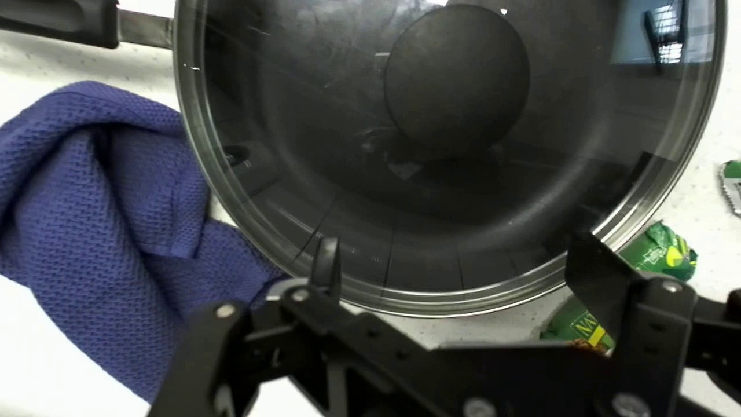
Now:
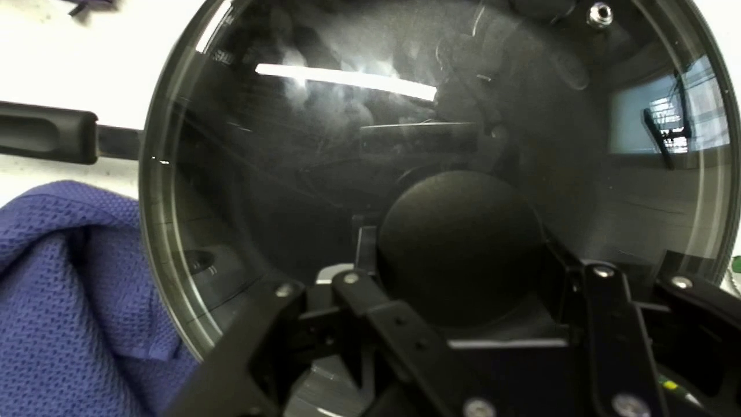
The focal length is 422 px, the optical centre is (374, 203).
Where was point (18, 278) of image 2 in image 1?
[48, 173]
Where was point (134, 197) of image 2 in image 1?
[154, 98]
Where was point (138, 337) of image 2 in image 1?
[160, 236]
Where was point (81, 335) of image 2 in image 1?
[109, 227]
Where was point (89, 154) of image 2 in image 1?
[111, 37]
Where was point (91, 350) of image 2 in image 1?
[119, 241]
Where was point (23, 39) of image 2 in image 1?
out of view
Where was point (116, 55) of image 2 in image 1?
out of view
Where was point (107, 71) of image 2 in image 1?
out of view
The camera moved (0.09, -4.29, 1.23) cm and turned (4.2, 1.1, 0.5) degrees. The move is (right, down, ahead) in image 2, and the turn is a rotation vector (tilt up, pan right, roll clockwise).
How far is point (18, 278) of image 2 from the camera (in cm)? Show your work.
Same point in image 1: (48, 173)
Lens distortion: small
Corrected for the turn = (48, 173) rotated by (-4.2, -1.1, -0.5) degrees = (36, 207)
Disparity in y = 207 − 278 = -71 px
Pixels from centre = 207 − 203 = 4 px
Depth = (focal length × move down − pixels from centre × move ahead) / disparity = (422 × (-4.29) − 4 × 1.23) / (-71) = (-1810.38 − 4.92) / (-71) = -1815.3 / (-71) = 25.6 cm
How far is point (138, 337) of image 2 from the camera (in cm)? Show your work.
Same point in image 1: (160, 236)
Lens distortion: small
Corrected for the turn = (160, 236) rotated by (-4.2, -1.1, -0.5) degrees = (148, 270)
Disparity in y = 270 − 337 = -67 px
Pixels from centre = 270 − 203 = 67 px
Depth = (focal length × move down − pixels from centre × move ahead) / disparity = (422 × (-4.29) − 67 × 1.23) / (-67) = (-1810.38 − 82.41) / (-67) = -1892.79 / (-67) = 28.3 cm
